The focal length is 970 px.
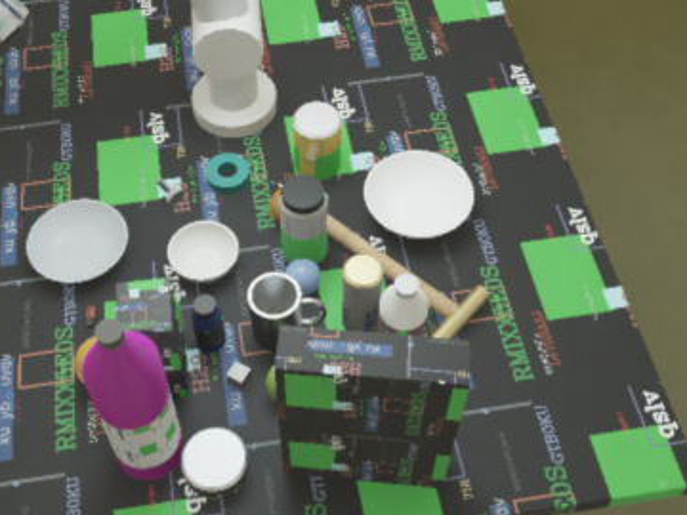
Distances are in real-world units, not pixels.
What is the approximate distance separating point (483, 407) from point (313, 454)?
257mm

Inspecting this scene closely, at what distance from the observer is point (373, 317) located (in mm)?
1341

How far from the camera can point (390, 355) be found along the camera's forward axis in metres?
1.032

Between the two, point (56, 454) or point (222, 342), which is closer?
point (56, 454)

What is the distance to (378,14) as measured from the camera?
1748 millimetres

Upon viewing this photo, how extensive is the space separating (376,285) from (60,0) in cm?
90.7

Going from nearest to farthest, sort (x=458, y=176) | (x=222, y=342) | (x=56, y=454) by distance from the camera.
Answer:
(x=56, y=454)
(x=222, y=342)
(x=458, y=176)

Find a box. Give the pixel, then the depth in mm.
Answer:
[157, 323], 1166 mm

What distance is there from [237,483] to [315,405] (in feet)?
0.704

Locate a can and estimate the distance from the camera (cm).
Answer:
[361,292], 127.8 cm

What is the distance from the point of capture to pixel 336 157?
1502 millimetres

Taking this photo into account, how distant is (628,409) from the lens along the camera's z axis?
4.346ft

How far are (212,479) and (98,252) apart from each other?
0.416 metres

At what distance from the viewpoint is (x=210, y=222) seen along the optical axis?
4.714 feet

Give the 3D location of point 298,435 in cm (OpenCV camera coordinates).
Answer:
(-5.4, 21.1, 115.8)

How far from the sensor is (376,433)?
44.66 inches

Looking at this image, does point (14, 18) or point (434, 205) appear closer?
point (14, 18)

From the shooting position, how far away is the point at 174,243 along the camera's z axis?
4.671 feet

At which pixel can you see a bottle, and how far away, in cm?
(208, 323), 129.9 cm

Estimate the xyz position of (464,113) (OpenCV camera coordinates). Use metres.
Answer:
(0.201, -0.239, 1.616)
